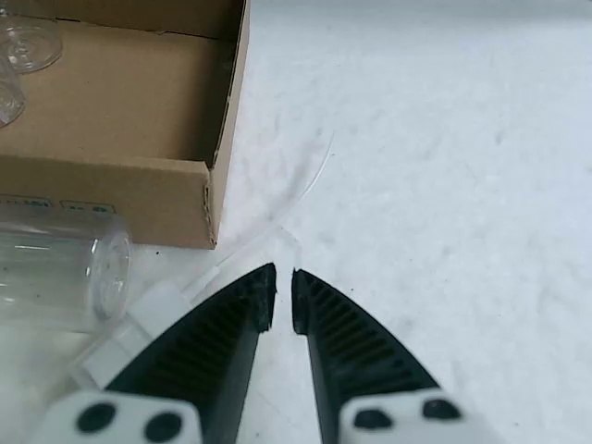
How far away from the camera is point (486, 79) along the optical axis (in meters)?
0.276

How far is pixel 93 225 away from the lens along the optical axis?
0.143 meters

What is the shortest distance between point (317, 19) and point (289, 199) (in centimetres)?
15.6

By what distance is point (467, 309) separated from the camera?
183mm

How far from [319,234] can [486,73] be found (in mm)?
177

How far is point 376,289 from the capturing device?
7.19 inches

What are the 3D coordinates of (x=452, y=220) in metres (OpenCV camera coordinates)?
(0.074, -0.001, 0.208)

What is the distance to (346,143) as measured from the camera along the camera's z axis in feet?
0.747

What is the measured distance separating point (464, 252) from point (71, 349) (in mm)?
171

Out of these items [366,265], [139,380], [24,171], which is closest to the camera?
[139,380]

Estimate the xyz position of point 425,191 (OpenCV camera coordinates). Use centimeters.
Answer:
(6.3, -1.6, 21.6)

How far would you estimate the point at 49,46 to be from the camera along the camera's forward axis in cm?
23.1

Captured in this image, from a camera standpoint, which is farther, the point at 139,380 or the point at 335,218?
the point at 335,218

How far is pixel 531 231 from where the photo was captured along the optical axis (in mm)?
211

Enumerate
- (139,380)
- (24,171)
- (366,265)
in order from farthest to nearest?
(366,265)
(24,171)
(139,380)

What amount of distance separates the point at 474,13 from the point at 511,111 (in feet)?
0.357

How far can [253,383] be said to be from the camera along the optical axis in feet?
0.509

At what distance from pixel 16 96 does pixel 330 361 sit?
215 mm

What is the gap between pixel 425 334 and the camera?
6.86 inches

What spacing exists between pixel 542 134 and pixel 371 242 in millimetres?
141

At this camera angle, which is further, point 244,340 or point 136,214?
point 136,214

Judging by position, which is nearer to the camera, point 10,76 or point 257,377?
point 257,377

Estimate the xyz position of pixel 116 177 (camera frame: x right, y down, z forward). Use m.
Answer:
(-0.061, -0.015, 0.135)
